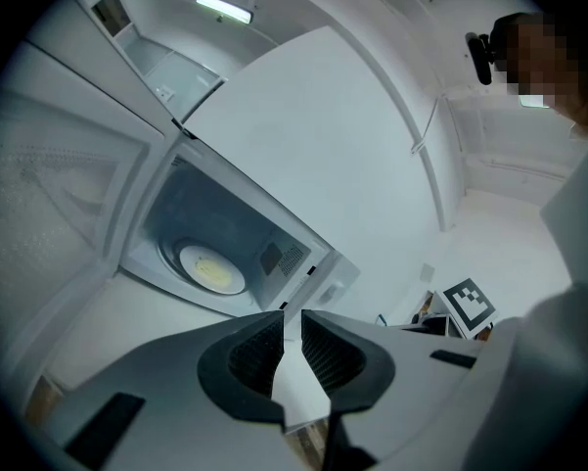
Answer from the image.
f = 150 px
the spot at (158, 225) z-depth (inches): 11
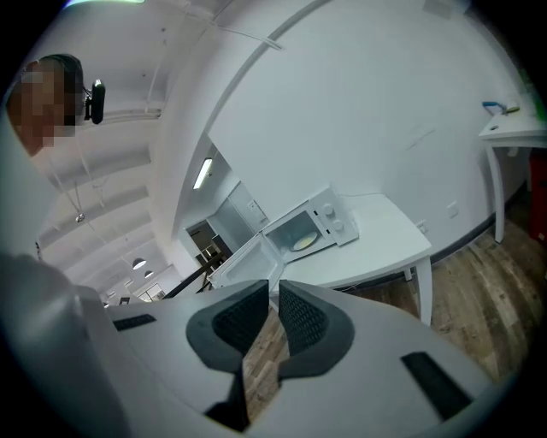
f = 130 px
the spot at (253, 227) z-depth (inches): 161
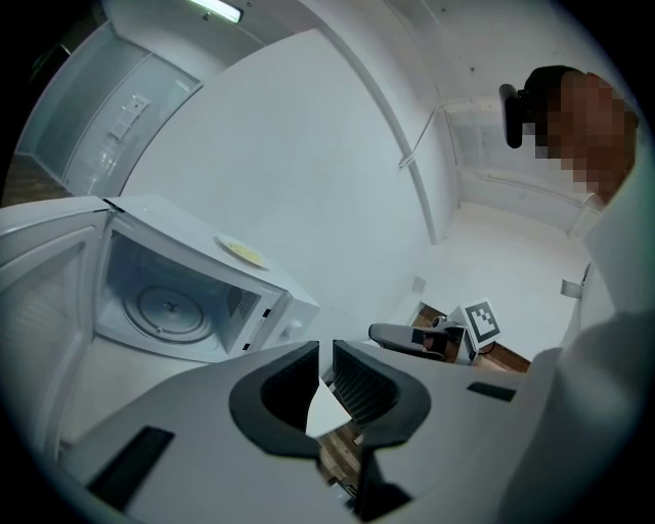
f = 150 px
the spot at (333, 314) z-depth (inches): 41
